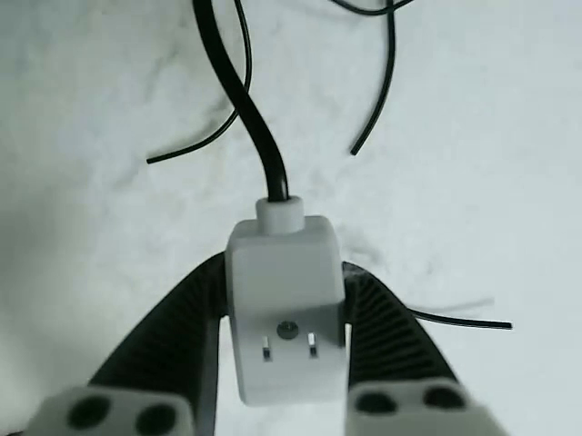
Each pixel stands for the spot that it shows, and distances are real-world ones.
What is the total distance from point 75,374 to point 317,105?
22.6 cm

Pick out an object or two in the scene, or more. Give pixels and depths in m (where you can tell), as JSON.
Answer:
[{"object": "white plug", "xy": [286, 300], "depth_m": 0.114}, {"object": "thick black cord", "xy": [259, 135]}]

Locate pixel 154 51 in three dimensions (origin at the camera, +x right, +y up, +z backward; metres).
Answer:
(-0.074, 0.090, -0.232)

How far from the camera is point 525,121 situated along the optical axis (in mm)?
274

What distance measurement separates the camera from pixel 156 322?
10.1cm

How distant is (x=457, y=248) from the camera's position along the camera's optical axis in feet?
0.932

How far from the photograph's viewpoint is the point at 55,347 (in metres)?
0.255

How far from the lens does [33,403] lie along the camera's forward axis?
26.0cm

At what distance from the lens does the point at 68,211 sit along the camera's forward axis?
9.51 inches

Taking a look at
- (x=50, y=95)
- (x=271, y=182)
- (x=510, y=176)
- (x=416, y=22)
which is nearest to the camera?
(x=271, y=182)

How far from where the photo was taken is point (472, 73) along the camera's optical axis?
0.859 feet

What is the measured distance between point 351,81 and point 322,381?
0.187 metres

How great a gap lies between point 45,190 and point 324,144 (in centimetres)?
16.5

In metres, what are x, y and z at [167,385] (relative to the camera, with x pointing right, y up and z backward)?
(-0.023, -0.034, -0.082)

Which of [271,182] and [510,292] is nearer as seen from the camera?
[271,182]

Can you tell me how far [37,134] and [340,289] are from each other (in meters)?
0.203

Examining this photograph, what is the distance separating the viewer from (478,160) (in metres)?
0.274

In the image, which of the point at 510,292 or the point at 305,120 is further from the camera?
the point at 510,292
